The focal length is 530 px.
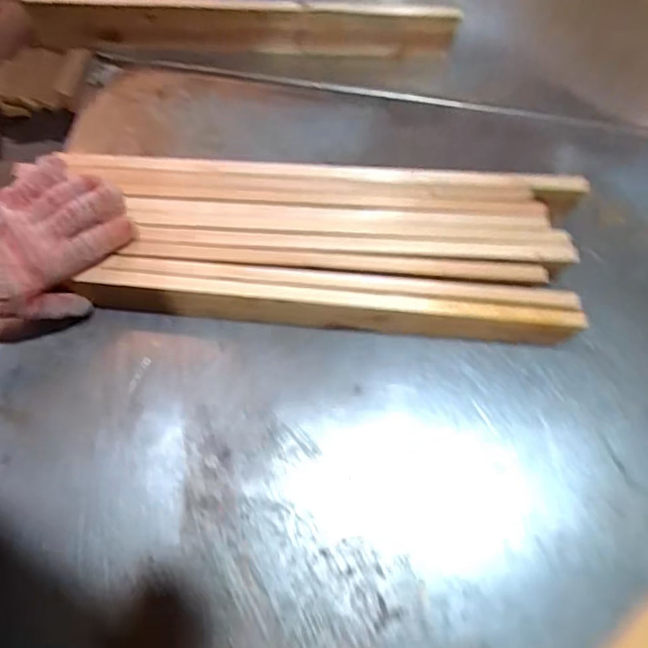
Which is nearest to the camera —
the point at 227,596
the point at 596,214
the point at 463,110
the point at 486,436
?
the point at 227,596

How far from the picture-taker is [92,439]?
1.563ft

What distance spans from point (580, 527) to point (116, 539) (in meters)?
0.399

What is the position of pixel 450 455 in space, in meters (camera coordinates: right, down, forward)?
(0.116, 0.121, 0.490)

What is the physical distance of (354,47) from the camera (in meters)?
0.656

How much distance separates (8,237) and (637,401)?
58.4 cm

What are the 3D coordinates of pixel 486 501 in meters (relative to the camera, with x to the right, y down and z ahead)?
(0.144, 0.158, 0.474)

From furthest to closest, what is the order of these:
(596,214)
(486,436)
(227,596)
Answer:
(596,214), (486,436), (227,596)

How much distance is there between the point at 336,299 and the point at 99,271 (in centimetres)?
21.3

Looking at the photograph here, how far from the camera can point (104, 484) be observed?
0.462 metres

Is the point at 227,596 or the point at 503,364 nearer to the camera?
the point at 227,596

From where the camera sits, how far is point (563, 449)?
49.1 cm

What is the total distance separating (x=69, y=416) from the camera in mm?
483

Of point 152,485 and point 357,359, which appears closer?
point 152,485

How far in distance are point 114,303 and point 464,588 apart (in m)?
0.403

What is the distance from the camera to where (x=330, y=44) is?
2.130ft

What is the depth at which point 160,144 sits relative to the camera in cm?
62.7

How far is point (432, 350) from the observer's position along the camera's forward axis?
52.2cm

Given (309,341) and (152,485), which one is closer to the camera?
(152,485)

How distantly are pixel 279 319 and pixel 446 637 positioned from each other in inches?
12.15

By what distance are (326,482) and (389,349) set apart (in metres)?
0.140

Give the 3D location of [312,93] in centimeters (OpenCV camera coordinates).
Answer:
(-1.4, -28.4, 65.6)

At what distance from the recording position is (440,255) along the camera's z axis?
49.7 cm
